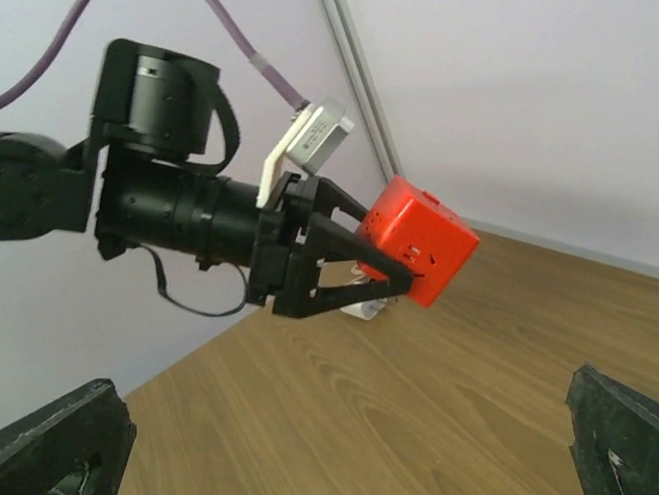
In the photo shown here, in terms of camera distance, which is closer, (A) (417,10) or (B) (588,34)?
(B) (588,34)

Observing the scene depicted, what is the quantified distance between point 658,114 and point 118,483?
461mm

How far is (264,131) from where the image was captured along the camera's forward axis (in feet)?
2.278

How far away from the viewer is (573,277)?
0.487 meters

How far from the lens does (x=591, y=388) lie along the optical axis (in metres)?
0.085

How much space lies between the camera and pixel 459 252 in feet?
0.970

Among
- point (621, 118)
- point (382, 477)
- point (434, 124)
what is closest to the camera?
point (382, 477)

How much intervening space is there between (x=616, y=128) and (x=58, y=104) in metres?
0.611

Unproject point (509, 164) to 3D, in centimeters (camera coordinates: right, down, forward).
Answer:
(22.2, -10.2, 56.6)

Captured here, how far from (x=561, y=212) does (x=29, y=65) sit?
63.9cm

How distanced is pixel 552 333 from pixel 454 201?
1.033 ft

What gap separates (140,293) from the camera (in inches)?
25.98

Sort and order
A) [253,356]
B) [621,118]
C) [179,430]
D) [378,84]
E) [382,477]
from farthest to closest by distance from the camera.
[378,84] → [253,356] → [179,430] → [621,118] → [382,477]

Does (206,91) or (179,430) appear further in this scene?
(179,430)

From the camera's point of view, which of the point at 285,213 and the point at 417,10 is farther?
the point at 417,10

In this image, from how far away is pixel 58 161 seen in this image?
271 mm

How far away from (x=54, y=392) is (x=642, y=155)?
75.2cm

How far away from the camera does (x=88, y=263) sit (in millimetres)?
620

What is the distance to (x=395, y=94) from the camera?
2.263 ft

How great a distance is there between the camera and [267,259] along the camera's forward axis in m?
0.279

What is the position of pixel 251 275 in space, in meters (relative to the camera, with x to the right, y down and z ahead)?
(-0.046, 0.016, 0.281)

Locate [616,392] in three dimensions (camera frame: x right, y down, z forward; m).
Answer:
(0.049, 0.025, 0.078)

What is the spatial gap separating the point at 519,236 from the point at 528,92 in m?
0.196
